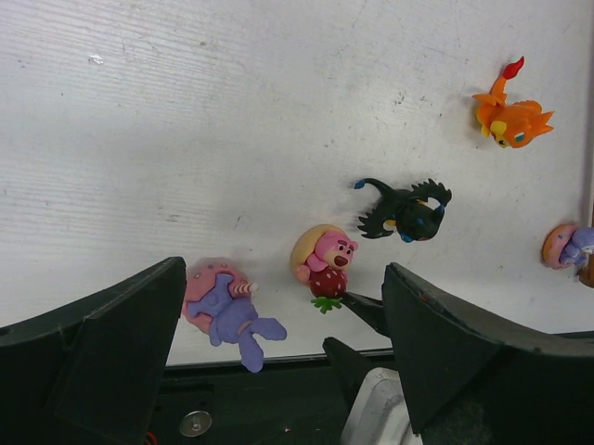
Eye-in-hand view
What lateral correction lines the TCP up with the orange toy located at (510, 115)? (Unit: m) Right 0.197 metres
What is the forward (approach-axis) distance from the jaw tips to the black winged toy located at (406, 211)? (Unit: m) Approximately 0.133 metres
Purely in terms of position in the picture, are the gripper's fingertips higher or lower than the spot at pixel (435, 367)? Higher
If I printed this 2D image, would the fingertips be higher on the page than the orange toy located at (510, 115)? No
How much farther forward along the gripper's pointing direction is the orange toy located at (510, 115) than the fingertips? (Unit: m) Approximately 0.206 metres
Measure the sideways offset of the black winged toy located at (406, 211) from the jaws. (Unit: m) Right 0.100 metres
